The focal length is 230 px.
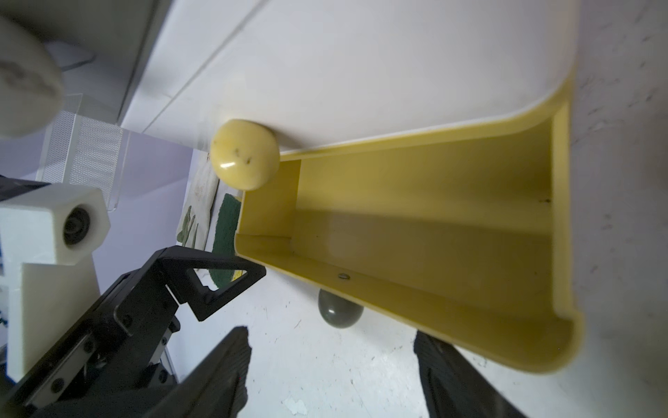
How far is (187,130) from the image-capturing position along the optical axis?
12.2 cm

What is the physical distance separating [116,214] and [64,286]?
51.7cm

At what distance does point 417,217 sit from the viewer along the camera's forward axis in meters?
0.14

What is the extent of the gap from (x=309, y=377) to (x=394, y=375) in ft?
0.28

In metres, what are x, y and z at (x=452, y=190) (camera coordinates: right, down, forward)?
(0.069, -0.008, 0.132)

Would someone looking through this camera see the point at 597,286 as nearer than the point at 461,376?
No

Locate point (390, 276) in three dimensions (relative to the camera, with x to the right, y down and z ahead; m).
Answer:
(0.040, 0.044, 0.152)

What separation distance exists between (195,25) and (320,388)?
230 millimetres

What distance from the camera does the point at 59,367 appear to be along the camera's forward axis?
12.0 centimetres

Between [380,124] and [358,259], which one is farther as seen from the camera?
[358,259]

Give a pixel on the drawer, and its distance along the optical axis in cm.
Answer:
(433, 235), 13.6 cm

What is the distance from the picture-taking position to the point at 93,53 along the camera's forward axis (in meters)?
0.06

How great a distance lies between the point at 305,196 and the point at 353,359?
0.13 meters

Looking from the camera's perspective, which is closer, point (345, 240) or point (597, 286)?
point (597, 286)

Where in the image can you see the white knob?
(25, 90)

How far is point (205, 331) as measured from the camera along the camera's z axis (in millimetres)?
374

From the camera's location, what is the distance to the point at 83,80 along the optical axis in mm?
80

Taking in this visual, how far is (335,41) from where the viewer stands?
0.145ft

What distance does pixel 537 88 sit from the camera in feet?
0.17
